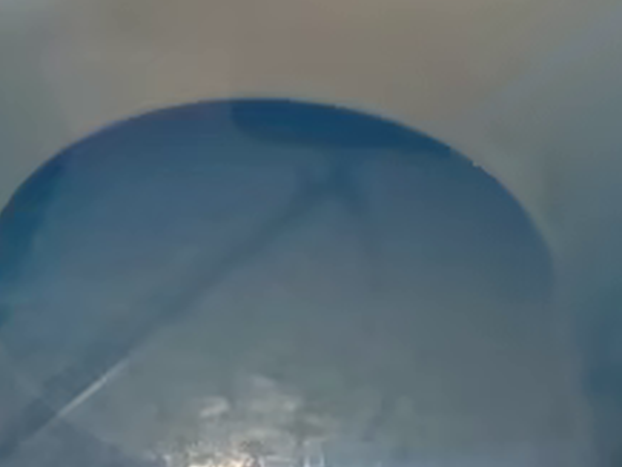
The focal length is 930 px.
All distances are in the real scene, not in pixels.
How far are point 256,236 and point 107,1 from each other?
22mm

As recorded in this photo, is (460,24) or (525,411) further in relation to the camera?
(525,411)

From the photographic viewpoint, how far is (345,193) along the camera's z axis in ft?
0.225

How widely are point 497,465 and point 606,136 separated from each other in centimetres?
3.6

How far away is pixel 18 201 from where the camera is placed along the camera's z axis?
7.0 centimetres

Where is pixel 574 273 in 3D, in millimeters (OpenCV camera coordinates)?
(20, 3, 72)

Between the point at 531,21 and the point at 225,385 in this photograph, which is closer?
the point at 531,21

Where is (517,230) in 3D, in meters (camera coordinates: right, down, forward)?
(0.015, 0.000, 0.070)

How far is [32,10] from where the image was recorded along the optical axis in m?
0.059

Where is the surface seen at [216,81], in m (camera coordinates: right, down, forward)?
(-0.006, -0.010, 0.063)

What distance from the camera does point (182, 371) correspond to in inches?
3.21

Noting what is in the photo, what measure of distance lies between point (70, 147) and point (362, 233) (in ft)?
0.074

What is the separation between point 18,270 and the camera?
0.075 m

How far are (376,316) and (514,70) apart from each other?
0.025 meters

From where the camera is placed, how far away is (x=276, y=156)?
6.7cm

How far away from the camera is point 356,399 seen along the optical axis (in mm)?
83

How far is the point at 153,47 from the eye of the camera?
6.1 cm

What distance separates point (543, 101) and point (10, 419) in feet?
0.180

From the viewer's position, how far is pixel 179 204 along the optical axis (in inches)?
2.76
